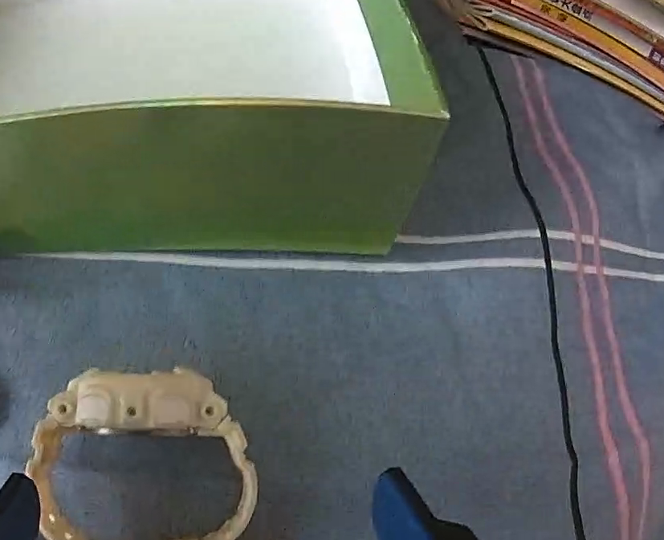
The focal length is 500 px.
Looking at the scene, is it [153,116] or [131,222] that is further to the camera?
[131,222]

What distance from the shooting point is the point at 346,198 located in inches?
6.13

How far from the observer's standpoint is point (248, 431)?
0.489 ft

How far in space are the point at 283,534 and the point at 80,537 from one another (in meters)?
0.062

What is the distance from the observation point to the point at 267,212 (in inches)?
6.25

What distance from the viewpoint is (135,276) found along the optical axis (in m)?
0.169

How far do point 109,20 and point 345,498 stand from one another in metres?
0.270

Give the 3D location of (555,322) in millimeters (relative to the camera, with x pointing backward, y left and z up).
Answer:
(-188, -93, -18)

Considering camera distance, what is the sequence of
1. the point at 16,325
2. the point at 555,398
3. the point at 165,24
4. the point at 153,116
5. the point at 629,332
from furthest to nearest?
the point at 165,24 → the point at 629,332 → the point at 555,398 → the point at 16,325 → the point at 153,116

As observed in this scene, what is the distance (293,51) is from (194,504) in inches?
8.50

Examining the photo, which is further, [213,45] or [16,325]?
[213,45]

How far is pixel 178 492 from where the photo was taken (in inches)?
5.33

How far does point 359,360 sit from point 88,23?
9.35 inches

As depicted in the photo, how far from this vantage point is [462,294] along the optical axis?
18.6 cm

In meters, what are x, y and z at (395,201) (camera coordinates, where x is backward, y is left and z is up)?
(-0.158, -0.021, 0.022)

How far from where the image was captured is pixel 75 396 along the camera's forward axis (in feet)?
0.364

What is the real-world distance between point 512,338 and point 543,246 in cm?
4.8

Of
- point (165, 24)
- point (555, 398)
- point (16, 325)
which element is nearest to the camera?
point (16, 325)

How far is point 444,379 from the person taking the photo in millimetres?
169

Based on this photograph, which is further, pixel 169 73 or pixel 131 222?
pixel 169 73

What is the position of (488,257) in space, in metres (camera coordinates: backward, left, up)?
(-0.195, -0.064, 0.007)

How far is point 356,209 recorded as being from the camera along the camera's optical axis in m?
0.161

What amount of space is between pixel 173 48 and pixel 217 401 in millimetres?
194
